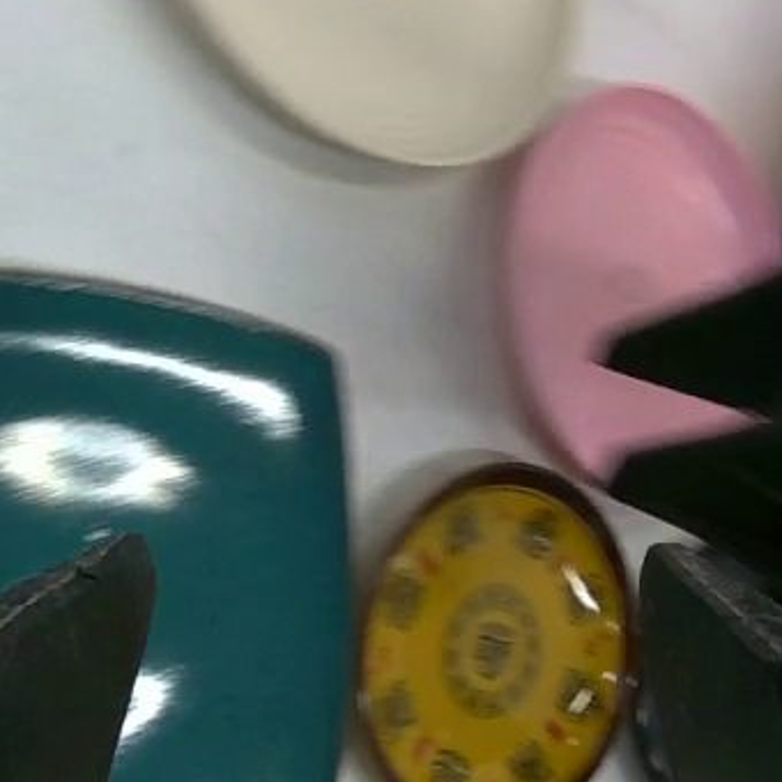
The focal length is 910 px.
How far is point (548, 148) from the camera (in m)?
0.386
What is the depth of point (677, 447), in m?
0.247
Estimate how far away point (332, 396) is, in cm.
31.2
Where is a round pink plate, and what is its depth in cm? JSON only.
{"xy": [642, 219], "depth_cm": 44.3}
